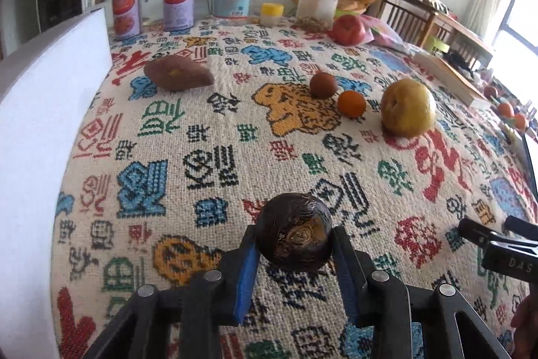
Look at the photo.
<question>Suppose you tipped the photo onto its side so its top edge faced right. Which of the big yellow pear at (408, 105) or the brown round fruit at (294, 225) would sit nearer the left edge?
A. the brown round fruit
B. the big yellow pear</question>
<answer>A</answer>
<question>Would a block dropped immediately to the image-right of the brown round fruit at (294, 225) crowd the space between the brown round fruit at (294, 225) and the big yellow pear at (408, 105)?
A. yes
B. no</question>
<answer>A</answer>
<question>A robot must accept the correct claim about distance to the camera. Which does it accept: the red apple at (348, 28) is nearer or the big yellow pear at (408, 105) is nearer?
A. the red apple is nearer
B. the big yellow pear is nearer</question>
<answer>B</answer>
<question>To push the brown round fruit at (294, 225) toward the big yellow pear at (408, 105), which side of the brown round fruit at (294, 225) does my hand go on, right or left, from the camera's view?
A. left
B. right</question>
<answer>A</answer>
